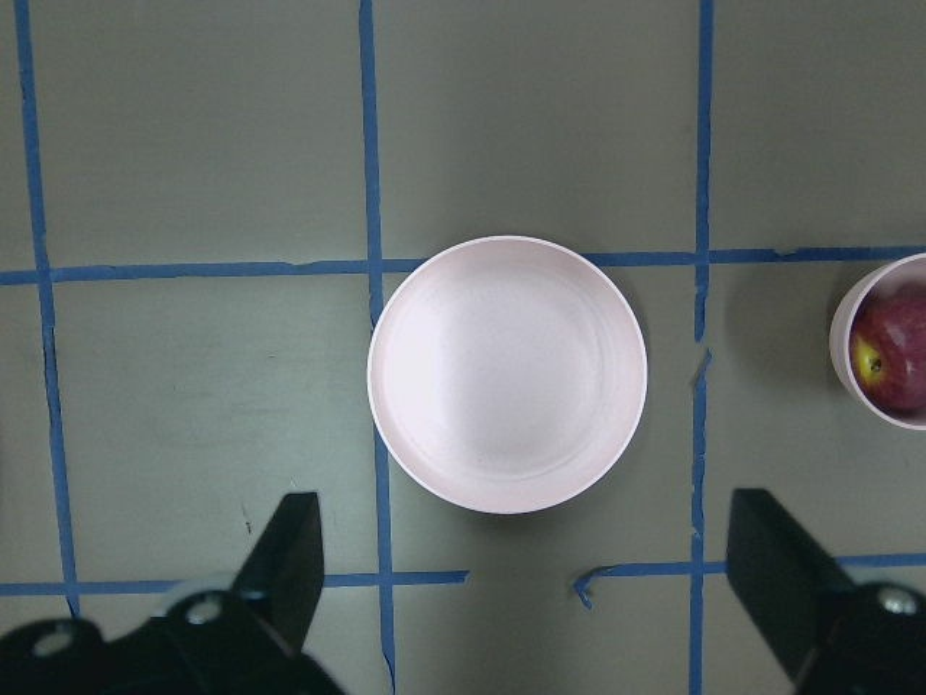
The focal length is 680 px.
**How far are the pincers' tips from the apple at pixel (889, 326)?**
39.1 cm

